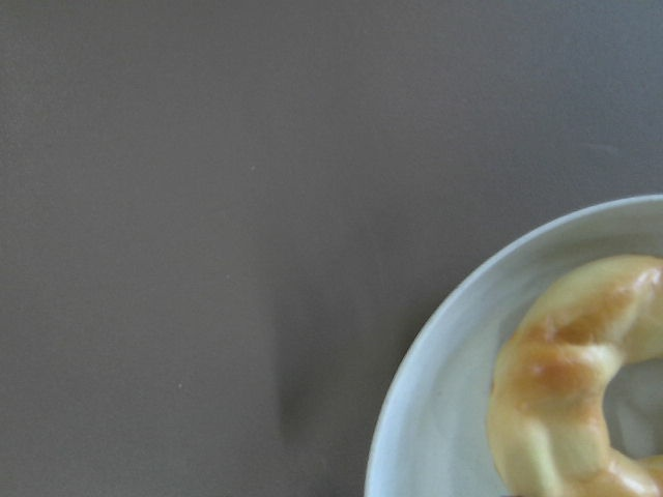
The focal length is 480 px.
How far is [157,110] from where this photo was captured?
17.8 cm

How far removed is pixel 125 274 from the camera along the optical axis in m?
0.176

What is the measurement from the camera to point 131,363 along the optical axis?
0.575ft

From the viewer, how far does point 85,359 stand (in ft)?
0.575

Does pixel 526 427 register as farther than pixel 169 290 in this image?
No

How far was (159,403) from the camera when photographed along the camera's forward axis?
6.89 inches

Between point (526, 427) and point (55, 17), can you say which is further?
point (55, 17)

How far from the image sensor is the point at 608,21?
182 mm

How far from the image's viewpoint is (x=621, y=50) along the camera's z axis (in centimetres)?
18.2

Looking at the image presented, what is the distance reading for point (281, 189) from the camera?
7.02 inches

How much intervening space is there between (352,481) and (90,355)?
10.6 centimetres

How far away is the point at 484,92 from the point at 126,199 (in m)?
0.138

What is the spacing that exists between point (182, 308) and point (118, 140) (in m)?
0.066

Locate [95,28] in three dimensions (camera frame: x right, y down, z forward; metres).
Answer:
(-0.088, -0.083, 0.179)

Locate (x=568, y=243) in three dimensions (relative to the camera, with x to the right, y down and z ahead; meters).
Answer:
(0.078, -0.002, 0.160)

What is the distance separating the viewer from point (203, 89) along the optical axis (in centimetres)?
17.9

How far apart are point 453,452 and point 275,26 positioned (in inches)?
6.59

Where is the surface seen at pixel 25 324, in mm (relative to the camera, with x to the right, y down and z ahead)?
(-112, 27, 175)

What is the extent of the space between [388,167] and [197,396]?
0.359 ft

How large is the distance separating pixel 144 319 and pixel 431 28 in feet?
0.498
